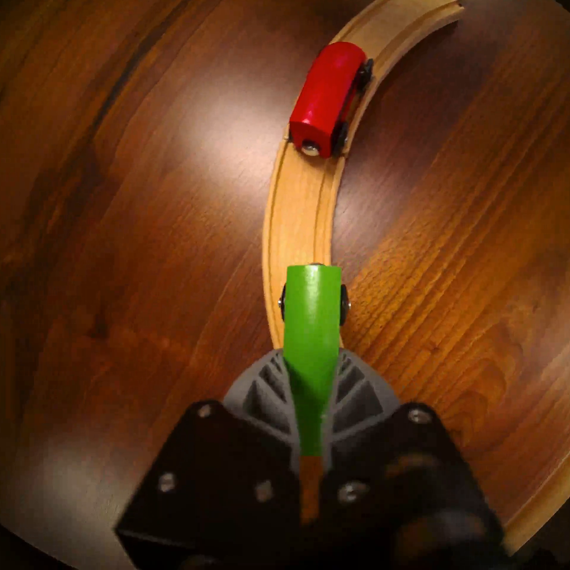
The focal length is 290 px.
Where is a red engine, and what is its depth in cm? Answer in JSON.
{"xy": [329, 101], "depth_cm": 12.9}
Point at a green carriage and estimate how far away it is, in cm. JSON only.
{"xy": [311, 310], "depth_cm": 11.6}
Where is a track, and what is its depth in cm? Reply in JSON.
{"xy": [299, 212], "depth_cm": 16.5}
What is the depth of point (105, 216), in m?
0.183
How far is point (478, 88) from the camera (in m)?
0.168
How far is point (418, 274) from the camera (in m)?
0.175
